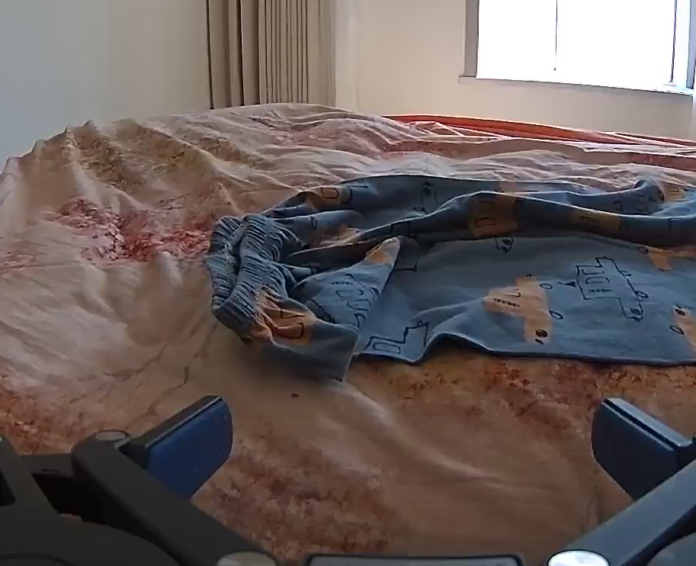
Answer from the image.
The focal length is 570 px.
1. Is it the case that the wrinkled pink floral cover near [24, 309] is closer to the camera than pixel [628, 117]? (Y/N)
Y.
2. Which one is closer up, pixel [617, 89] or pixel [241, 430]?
pixel [241, 430]
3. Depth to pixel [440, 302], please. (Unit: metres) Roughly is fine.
0.4
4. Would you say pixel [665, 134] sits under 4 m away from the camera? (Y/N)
Y.
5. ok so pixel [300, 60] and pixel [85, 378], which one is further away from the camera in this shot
pixel [300, 60]
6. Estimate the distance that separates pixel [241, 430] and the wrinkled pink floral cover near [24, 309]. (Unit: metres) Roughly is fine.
0.2
